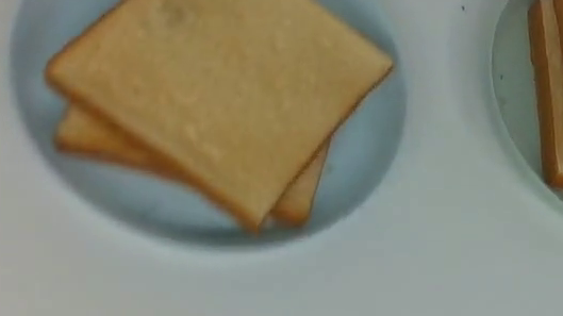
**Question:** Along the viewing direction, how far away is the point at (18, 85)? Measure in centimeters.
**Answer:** Around 45.6 cm

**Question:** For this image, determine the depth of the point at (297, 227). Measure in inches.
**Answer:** Around 17.8 in

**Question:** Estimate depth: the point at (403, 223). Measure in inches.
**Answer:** Around 18.8 in

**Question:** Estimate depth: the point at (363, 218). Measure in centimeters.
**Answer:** Around 47.4 cm

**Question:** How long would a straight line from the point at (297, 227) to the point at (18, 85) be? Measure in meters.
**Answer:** Around 0.139 m

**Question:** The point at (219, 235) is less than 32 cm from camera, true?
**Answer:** No

